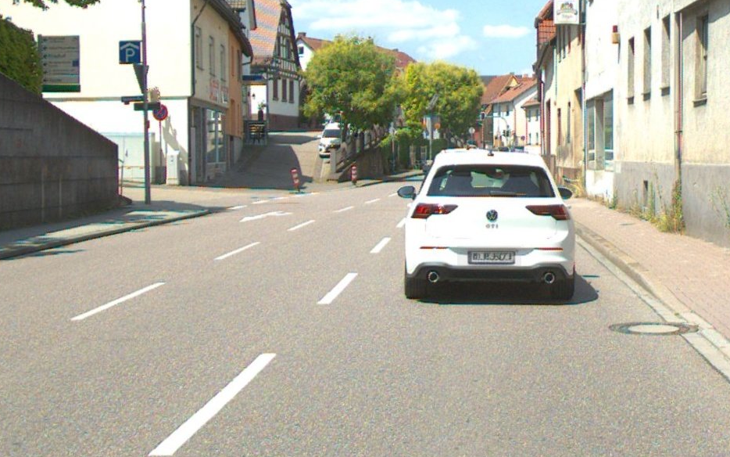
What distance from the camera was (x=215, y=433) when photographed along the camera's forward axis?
274 inches

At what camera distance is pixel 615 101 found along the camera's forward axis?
28.4 metres

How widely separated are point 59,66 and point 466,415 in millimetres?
28742

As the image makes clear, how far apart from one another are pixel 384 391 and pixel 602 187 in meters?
25.5

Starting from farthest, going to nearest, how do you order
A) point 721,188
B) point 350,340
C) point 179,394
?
point 721,188 > point 350,340 > point 179,394

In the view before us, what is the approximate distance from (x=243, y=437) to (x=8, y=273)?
10895 millimetres

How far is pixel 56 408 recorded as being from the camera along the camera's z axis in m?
7.67

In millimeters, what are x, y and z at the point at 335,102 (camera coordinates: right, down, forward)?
(-1508, -6303, 66452)

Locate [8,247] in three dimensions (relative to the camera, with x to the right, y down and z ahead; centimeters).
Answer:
(-552, 25, 2063)

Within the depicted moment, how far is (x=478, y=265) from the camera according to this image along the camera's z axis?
12.2 meters

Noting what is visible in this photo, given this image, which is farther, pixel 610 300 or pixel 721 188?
pixel 721 188

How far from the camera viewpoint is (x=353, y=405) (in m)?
7.67

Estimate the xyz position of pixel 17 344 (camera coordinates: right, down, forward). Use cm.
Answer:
(-262, 83, 1012)

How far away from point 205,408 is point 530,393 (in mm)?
1986

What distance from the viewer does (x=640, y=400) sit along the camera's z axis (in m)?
7.76

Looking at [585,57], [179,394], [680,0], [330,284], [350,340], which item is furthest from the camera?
[585,57]

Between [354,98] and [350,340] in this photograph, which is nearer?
[350,340]

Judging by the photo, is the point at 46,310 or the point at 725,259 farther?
the point at 725,259

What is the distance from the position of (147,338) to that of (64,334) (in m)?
0.77

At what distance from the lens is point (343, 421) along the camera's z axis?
7244 mm

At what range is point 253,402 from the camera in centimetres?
782

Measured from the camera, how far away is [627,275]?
1543cm

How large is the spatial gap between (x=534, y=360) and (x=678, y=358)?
3.59 ft
